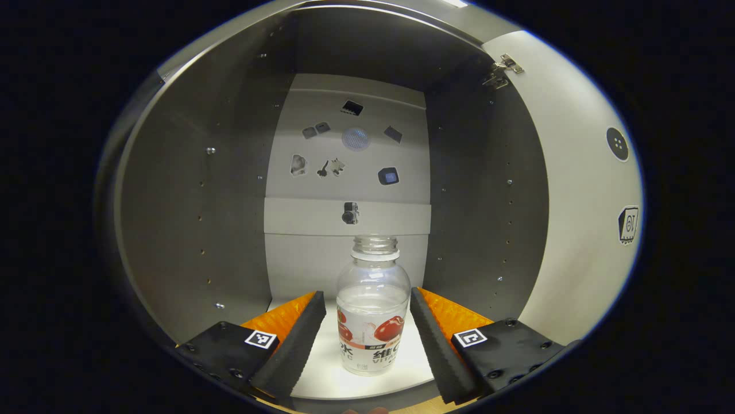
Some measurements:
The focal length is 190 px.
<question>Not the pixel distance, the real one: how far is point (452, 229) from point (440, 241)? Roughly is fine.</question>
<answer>About 5 cm</answer>
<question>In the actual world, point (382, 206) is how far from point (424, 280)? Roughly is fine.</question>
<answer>About 24 cm</answer>
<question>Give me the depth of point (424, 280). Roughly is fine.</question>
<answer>About 41 cm</answer>
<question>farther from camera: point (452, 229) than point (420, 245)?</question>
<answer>Nope</answer>
